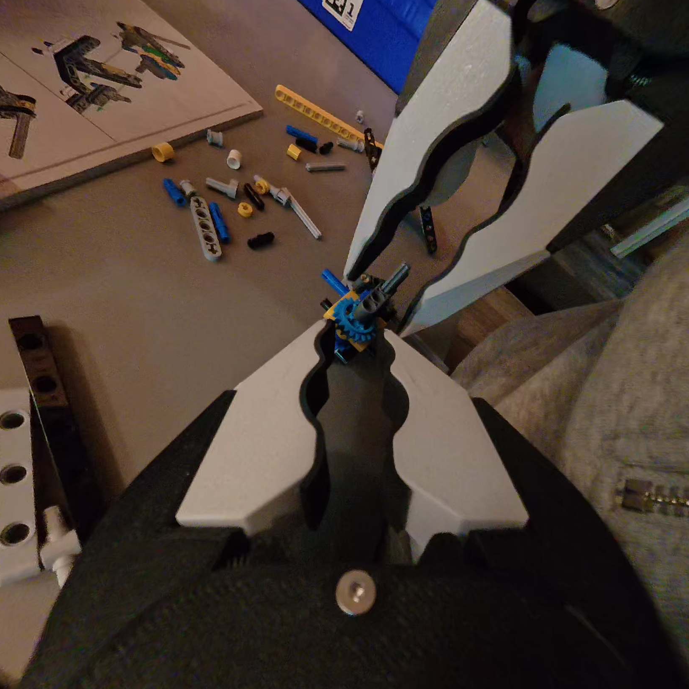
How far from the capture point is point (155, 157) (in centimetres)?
18.9

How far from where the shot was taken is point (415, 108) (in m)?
0.124

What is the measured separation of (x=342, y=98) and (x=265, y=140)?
0.453 ft

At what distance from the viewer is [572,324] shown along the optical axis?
17.1 cm

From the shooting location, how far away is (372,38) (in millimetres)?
382

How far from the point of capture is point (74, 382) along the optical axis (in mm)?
123

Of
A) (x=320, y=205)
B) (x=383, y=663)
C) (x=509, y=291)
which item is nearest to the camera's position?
(x=383, y=663)

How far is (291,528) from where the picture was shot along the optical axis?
0.223 ft

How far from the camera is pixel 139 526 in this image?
0.206ft

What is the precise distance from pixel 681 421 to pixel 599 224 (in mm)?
61

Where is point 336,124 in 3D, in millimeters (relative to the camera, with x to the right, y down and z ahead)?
(-5, -180, 290)

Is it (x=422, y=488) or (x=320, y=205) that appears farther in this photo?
(x=320, y=205)

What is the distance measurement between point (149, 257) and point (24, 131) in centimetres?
7.1

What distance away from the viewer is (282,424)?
0.277 feet

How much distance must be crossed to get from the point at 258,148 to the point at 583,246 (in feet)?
11.336

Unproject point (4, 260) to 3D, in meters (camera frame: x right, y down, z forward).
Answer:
(-0.123, -0.030, 0.133)

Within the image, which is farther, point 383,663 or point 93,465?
point 93,465

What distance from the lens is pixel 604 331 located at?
139 millimetres

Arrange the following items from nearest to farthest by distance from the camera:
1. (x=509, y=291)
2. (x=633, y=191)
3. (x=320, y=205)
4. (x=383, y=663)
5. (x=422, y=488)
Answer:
(x=383, y=663) < (x=422, y=488) < (x=633, y=191) < (x=320, y=205) < (x=509, y=291)

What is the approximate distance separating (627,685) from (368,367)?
15.4 cm

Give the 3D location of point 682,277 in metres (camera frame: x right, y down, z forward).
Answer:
(0.098, -0.019, 0.094)

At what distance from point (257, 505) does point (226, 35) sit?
0.360m

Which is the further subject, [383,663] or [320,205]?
[320,205]
